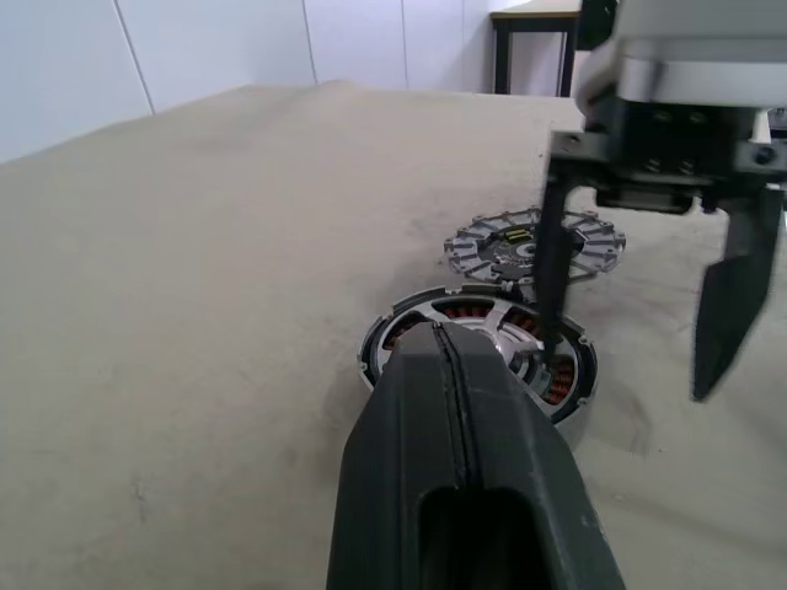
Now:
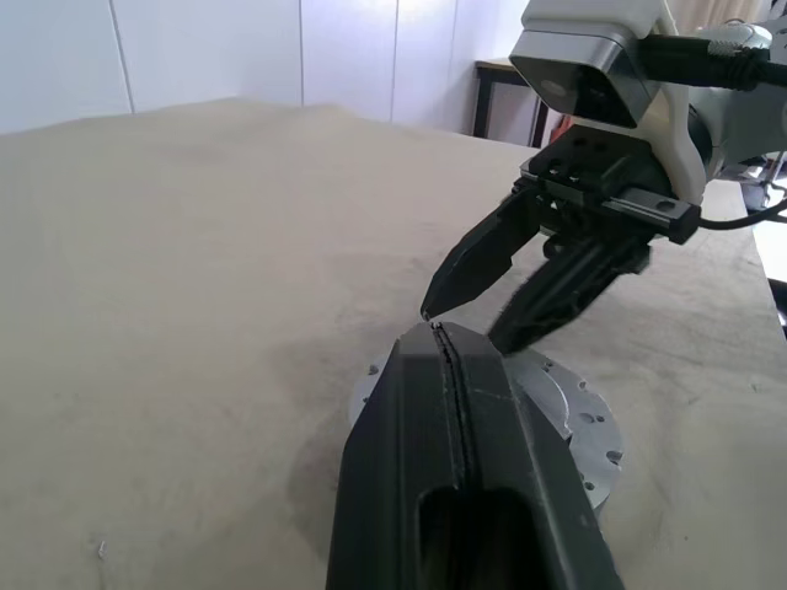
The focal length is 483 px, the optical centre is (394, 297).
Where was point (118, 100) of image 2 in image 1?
[138, 103]
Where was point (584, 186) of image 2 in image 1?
moved
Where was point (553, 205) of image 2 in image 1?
moved
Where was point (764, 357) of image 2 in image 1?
out of view
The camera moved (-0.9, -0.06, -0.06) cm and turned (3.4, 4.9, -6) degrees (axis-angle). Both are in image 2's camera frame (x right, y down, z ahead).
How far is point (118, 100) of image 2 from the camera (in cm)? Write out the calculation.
Same point in image 1: (138, 103)
Lens distortion: small
With the camera's turn undone = (138, 103) rotated by (-3.4, -4.9, 6) degrees = (111, 99)
Parallax in x = 111 - 118 = -7 px, too small to triangulate
Estimated depth: about 67.6 cm
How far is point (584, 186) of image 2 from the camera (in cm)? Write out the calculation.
Same point in image 1: it moved, so can't triangulate
Estimated depth: about 18.4 cm
